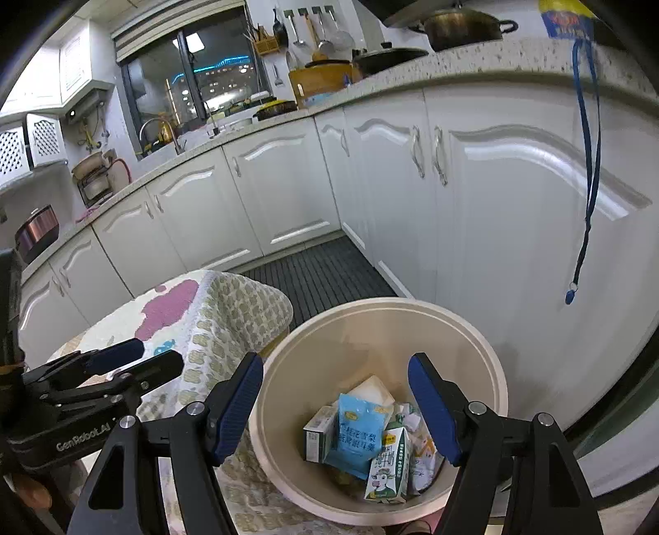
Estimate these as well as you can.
How far is the cream bin seen at (486, 362) from where the picture was taken in mm? Digits only.
225
Is point (253, 201) nearer the camera than point (244, 303), or is it the reverse?
point (244, 303)
Point (467, 146) — depth in mm? Digits only.
295
How much distance separates the camera from point (444, 113) in mm? Digits only.
302
Which of point (486, 322) or point (389, 435) is the shorter distance from the camera?
point (389, 435)
How far from the camera would you say point (124, 258) is in mm? Digits only.
1121
What's the distance between the cream bin seen at (486, 362) and point (244, 303) in mm? Digits only.
398
